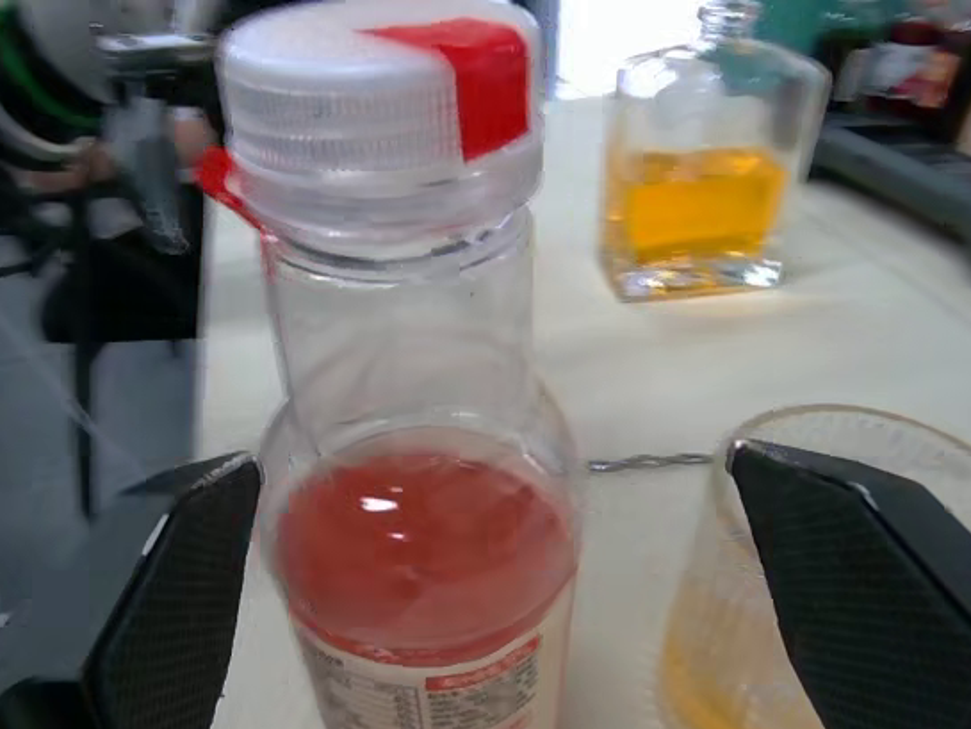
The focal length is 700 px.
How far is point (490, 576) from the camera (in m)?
0.120
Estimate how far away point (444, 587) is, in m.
0.118
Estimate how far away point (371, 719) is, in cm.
13.6
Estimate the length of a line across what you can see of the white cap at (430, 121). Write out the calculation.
Physical span ≈ 3.8 cm
Opposite edges: (228, 121), (540, 121)
Span in the image = 540 − 228 = 312 px
